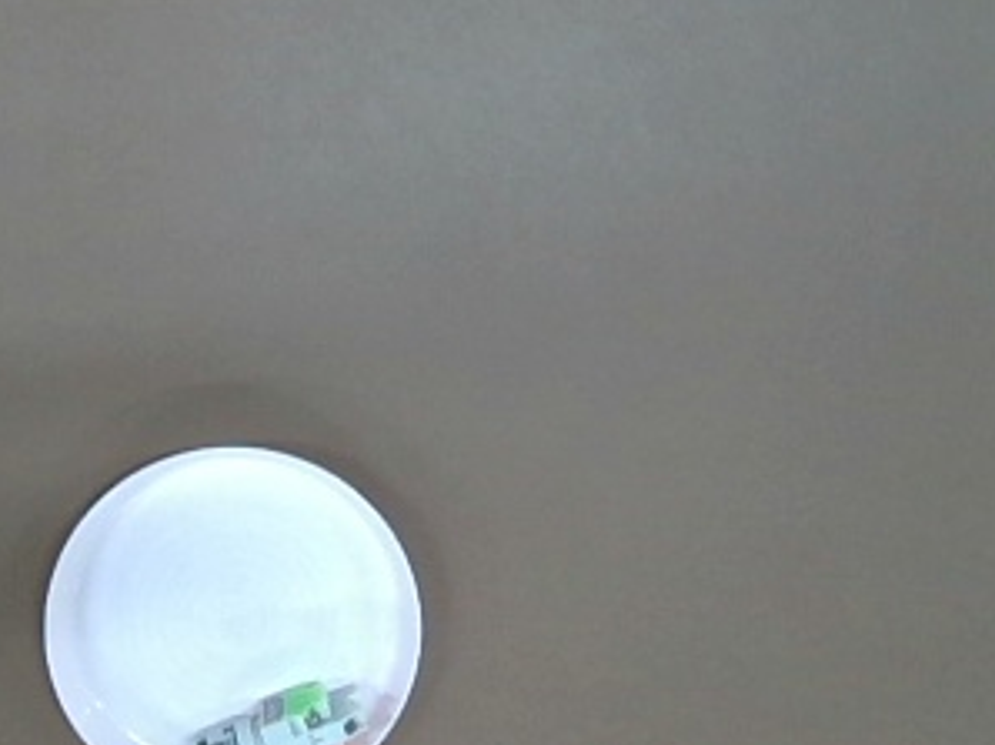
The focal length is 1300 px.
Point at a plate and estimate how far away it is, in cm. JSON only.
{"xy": [228, 579], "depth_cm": 64.3}
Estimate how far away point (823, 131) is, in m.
0.63
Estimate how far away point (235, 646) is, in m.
0.65
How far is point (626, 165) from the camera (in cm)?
63.0
